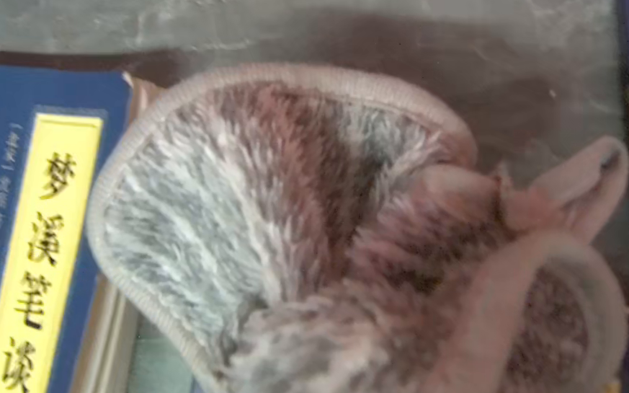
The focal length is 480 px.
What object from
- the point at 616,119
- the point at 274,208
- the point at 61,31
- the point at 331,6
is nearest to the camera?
the point at 274,208

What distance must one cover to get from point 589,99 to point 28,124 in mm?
189

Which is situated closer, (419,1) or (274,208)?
(274,208)

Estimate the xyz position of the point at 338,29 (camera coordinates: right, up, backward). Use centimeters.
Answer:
(0.9, 5.5, -16.7)

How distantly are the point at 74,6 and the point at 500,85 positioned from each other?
0.530 ft

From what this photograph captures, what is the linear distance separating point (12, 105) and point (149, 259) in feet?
0.346

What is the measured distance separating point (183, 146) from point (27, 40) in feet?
0.426

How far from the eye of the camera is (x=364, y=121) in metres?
0.103

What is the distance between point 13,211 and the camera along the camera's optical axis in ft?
0.576

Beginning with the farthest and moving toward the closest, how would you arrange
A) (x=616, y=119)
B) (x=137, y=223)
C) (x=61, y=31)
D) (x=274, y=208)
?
(x=61, y=31)
(x=616, y=119)
(x=137, y=223)
(x=274, y=208)

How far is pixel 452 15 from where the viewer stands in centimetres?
15.9

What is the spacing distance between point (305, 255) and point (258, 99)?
0.037 metres

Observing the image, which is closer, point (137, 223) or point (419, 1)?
point (137, 223)

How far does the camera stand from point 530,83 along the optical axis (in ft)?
0.497

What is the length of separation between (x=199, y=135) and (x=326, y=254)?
0.038 m

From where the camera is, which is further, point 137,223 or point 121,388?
point 121,388

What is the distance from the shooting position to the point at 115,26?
18.5 cm

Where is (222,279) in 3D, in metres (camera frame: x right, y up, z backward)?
(-0.017, -0.015, -0.096)

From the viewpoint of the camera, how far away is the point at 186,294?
10.7 centimetres

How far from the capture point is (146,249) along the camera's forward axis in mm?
114

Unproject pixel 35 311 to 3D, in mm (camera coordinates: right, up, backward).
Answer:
(-90, -34, -167)

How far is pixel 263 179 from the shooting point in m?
0.096

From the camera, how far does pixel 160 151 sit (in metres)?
0.109
